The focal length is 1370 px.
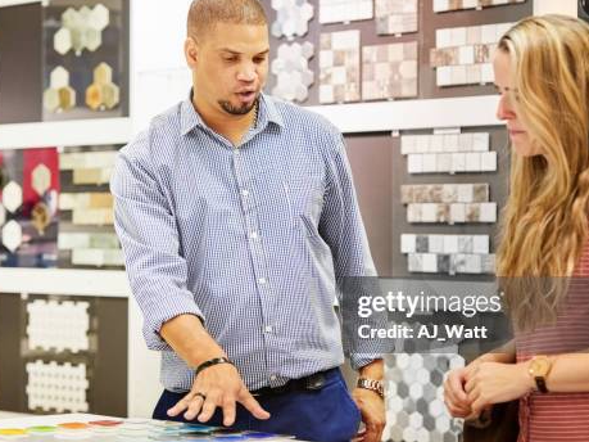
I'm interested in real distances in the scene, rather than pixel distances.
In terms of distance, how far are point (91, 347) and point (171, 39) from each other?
1.60 metres

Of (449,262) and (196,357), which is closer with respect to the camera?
(196,357)

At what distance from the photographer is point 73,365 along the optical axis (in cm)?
699

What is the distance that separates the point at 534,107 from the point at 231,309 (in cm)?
101

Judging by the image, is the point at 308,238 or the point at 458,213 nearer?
the point at 308,238

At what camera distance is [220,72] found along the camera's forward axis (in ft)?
10.8

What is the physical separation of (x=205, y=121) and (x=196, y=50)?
0.57ft

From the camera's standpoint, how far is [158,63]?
21.0 feet

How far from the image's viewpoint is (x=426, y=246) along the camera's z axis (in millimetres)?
5584

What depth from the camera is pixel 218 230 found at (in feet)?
10.7

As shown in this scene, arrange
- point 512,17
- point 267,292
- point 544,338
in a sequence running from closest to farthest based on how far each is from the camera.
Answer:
point 544,338 < point 267,292 < point 512,17

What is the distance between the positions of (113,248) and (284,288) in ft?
11.7

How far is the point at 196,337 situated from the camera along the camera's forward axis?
2953 millimetres

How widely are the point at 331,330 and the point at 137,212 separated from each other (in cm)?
57

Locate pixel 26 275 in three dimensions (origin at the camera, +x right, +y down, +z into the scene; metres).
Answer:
(-1.41, 0.29, 7.18)

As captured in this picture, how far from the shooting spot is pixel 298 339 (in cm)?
327

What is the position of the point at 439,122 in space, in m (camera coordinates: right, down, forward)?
(0.58, -0.40, 5.54)

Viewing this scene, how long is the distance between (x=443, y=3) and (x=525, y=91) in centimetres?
308

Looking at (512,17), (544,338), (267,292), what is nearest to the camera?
(544,338)

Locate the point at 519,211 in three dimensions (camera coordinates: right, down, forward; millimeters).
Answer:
(429, -18, 2632)

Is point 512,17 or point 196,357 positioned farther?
point 512,17

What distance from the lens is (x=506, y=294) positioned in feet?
8.72

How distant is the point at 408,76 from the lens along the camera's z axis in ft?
18.5
